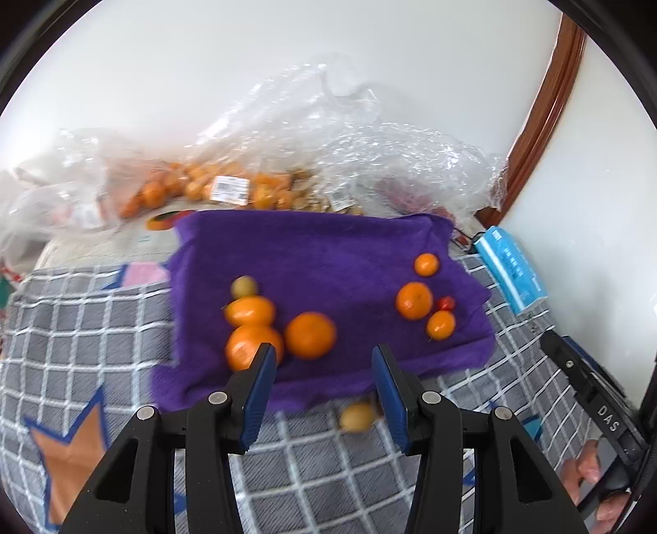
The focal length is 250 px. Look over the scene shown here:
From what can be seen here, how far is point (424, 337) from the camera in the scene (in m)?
0.264

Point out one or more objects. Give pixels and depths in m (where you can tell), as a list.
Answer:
- purple towel [329,255]: 0.310 m
- small yellow-green fruit [357,417]: 0.179 m
- checked bedcover [82,312]

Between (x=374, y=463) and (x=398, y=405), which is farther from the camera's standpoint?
(x=374, y=463)

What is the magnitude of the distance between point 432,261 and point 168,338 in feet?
1.052

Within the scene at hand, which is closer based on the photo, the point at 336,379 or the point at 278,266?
the point at 336,379

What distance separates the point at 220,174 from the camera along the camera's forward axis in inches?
12.33

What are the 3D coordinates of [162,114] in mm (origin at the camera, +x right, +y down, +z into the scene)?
(-261, -276, 274)

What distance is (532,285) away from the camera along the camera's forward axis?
0.996ft

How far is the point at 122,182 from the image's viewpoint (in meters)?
0.236

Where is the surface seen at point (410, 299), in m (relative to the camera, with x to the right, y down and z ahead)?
(0.094, 0.015, 0.262)

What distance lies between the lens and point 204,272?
0.222 metres

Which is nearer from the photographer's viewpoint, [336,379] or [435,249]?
[336,379]

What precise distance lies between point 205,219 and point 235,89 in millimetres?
230

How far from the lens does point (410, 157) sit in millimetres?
300

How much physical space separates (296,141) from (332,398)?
0.330 m

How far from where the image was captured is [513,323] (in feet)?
1.020

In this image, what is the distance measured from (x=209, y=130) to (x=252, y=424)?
0.371 m

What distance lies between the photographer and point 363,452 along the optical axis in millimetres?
177
